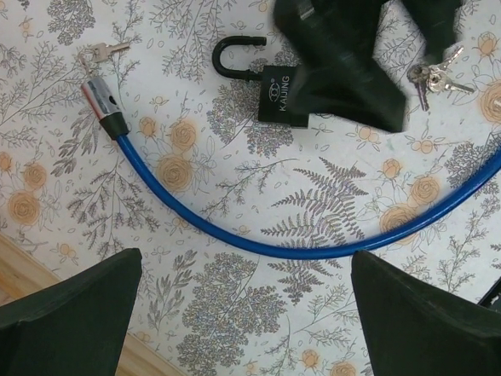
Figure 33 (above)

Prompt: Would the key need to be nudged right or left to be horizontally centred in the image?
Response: Right.

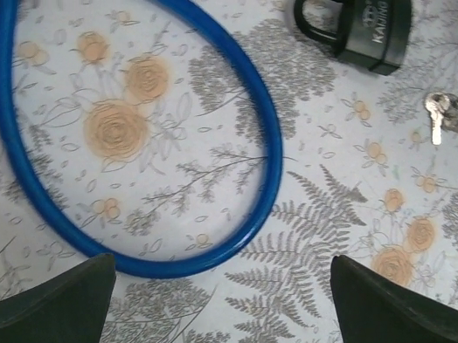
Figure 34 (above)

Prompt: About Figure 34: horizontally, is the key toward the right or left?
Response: Right.

